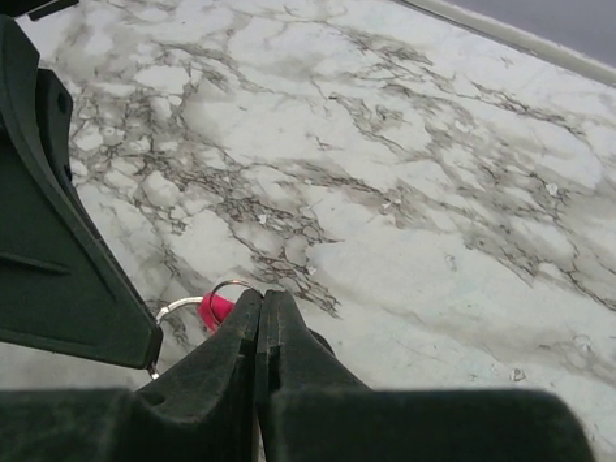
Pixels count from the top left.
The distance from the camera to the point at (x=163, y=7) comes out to 21.9 in.
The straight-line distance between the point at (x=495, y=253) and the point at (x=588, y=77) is 9.1 in.
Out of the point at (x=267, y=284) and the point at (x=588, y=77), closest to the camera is the point at (x=267, y=284).
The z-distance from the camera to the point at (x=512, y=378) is 10.9 in.
